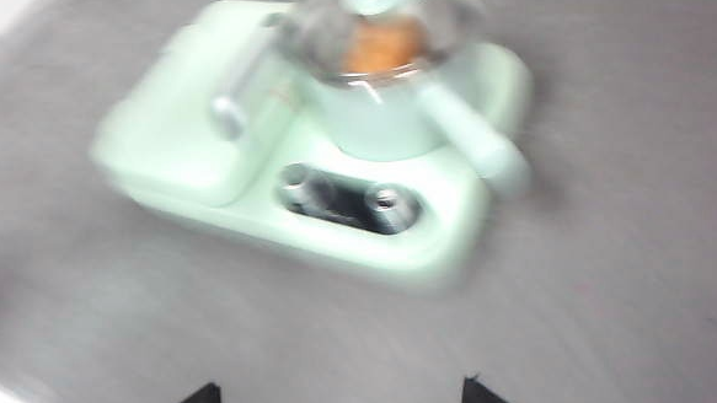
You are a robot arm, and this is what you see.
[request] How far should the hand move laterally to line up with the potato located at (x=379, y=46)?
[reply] About 33 millimetres to the right, I think.
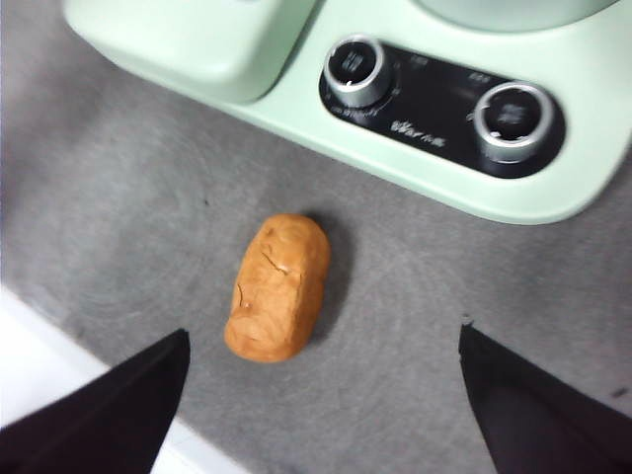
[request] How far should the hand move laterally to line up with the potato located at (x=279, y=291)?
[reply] About 26 millimetres to the left, I think.
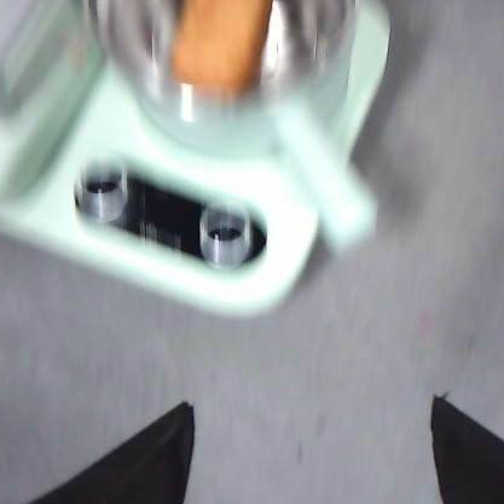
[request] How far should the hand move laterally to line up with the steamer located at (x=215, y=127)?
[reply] About 55 millimetres to the left, I think.
